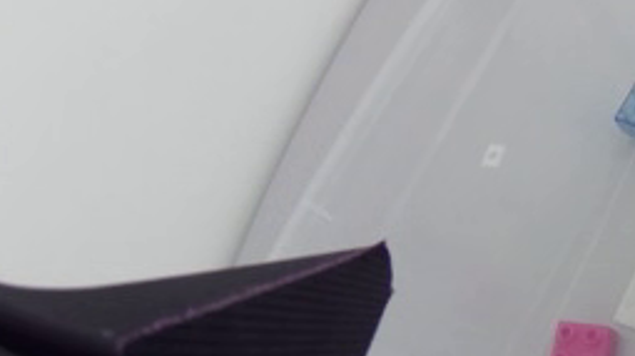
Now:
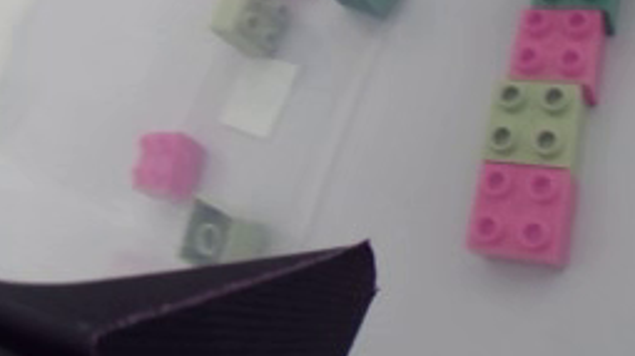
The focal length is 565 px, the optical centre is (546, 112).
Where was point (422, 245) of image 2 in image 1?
out of view
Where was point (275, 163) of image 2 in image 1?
out of view
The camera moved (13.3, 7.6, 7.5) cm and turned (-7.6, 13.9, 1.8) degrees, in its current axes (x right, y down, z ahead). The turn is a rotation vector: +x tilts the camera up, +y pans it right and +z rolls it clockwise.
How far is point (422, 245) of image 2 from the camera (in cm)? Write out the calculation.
Same point in image 1: out of view, so can't triangulate
Estimated depth ≈ 21.1 cm
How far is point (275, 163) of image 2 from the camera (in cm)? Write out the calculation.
Same point in image 1: out of view, so can't triangulate
Estimated depth ≈ 24.2 cm
